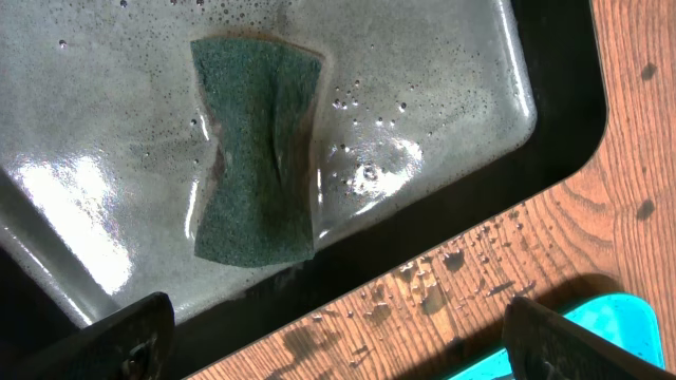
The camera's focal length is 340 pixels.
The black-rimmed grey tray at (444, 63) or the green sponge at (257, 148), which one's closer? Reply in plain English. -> Comparing how far the green sponge at (257, 148) and the black-rimmed grey tray at (444, 63) are from the camera, the nearer is the green sponge.
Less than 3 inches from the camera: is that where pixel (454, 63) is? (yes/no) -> no
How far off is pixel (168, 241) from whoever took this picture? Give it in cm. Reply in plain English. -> The z-distance from the camera to pixel (168, 241) is 16.3 centimetres.
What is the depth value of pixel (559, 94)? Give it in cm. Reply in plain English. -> Pixel (559, 94) is at a depth of 16.2 centimetres.
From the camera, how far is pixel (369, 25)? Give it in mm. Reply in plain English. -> The range from the camera to pixel (369, 25) is 154 millimetres.
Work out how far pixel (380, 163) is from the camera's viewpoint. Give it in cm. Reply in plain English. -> The distance from the camera to pixel (380, 163) is 17.3 centimetres.
